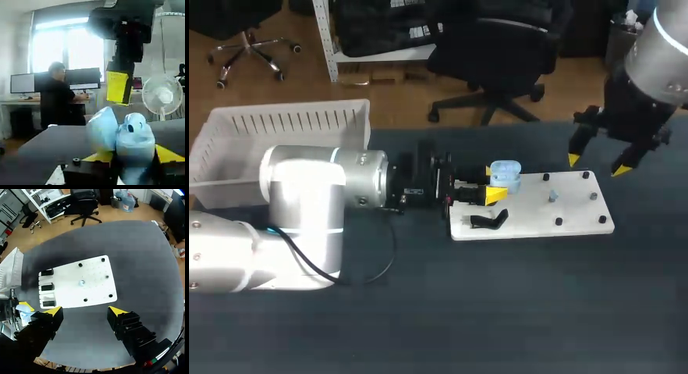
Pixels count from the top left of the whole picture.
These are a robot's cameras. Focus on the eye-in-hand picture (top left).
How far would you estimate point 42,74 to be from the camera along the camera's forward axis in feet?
8.788

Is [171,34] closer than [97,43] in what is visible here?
Yes

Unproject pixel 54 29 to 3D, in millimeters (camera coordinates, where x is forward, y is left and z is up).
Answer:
(3030, 821, 1251)

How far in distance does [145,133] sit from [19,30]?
11.833 feet

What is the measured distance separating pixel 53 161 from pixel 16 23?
132.21 inches

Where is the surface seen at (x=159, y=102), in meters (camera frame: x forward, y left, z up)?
(1.141, -0.508, -0.082)

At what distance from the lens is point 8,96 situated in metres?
2.762

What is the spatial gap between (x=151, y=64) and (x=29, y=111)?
2.430 metres

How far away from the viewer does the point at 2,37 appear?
2576 millimetres

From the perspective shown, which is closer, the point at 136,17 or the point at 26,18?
the point at 136,17

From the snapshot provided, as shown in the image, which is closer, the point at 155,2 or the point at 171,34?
the point at 155,2

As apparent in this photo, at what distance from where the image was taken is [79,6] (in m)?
2.803

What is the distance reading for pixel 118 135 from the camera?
0.105 metres

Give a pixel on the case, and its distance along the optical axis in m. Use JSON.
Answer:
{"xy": [125, 140], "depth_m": 0.098}

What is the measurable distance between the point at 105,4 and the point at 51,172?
9.851 ft

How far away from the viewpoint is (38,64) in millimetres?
3139

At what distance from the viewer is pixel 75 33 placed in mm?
2969

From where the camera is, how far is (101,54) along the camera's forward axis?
288.4cm
